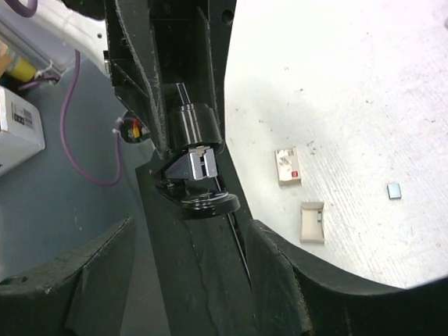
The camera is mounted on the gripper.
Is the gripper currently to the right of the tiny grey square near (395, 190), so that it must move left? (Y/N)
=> N
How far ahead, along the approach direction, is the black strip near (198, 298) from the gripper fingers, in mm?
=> ~80 millimetres
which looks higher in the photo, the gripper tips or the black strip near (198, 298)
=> the gripper tips
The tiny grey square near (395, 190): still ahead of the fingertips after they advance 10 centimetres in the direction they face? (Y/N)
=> Y
